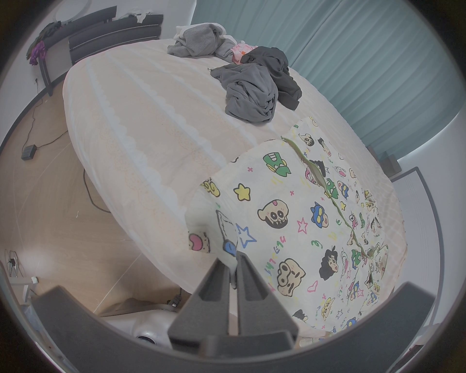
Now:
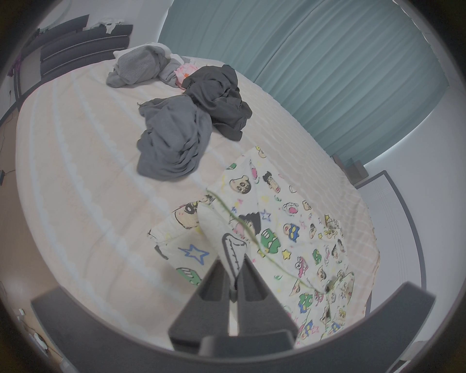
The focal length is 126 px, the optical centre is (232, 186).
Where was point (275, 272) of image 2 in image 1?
[337, 215]
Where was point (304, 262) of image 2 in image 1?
[355, 218]
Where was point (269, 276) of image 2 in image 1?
[332, 218]
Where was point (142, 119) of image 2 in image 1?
[216, 79]
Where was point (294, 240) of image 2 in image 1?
[345, 197]
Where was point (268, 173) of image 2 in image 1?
[321, 138]
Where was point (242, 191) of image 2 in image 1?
[308, 144]
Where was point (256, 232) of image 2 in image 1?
[323, 175]
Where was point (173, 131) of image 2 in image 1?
[262, 83]
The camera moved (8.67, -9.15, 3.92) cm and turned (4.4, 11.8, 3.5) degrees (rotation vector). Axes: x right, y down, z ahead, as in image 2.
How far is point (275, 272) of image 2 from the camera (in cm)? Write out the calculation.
Match in image 1: (337, 215)
Lens distortion: too large to triangulate
Depth: about 19.4 cm
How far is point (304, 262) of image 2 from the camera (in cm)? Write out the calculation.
Match in image 1: (355, 218)
Lens distortion: too large to triangulate
Depth: about 23.7 cm
